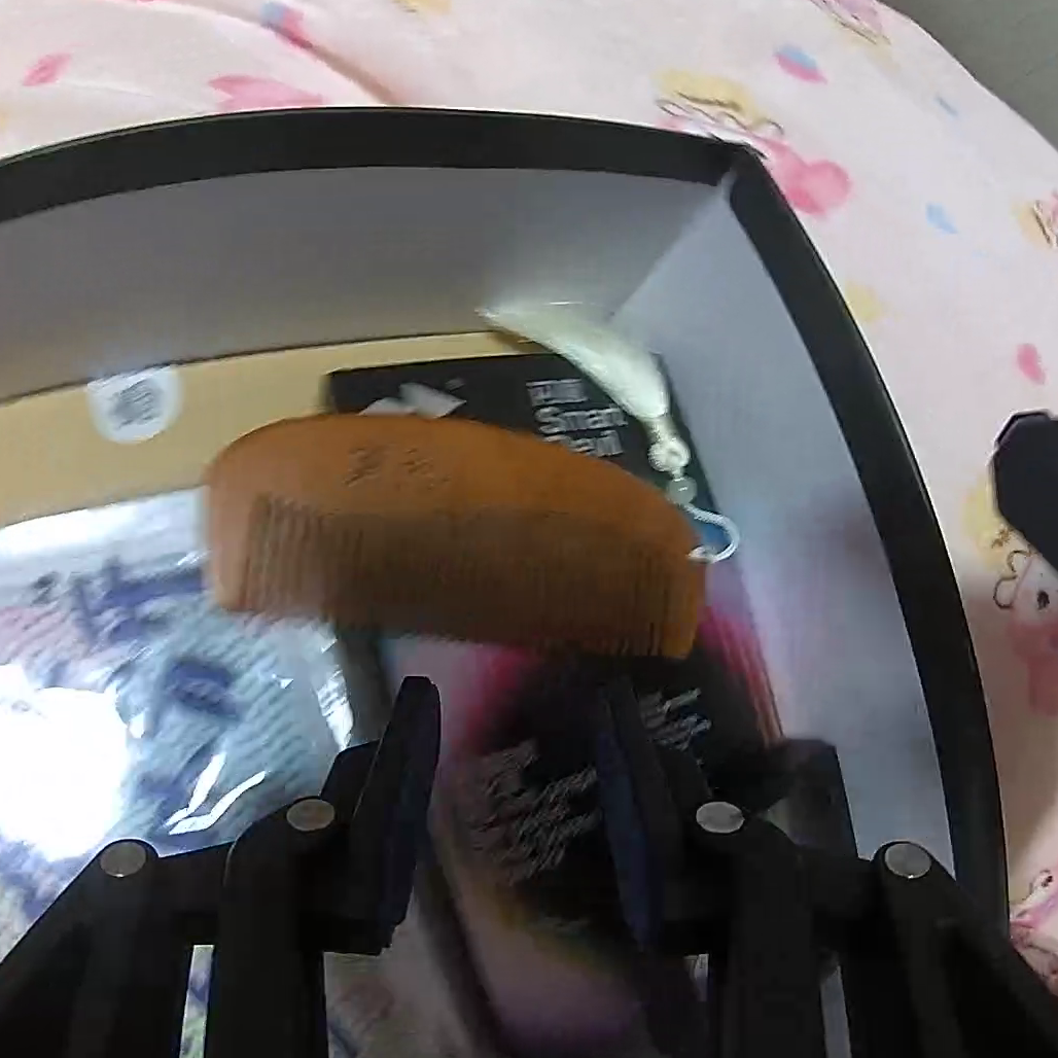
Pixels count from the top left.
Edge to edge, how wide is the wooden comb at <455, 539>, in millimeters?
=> 45 millimeters
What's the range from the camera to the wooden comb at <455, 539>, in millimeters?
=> 122 millimeters
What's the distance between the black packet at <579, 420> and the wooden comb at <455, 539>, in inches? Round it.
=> 2 inches
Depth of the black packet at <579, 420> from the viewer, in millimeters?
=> 163 millimeters
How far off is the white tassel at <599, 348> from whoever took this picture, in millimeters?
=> 173 millimeters
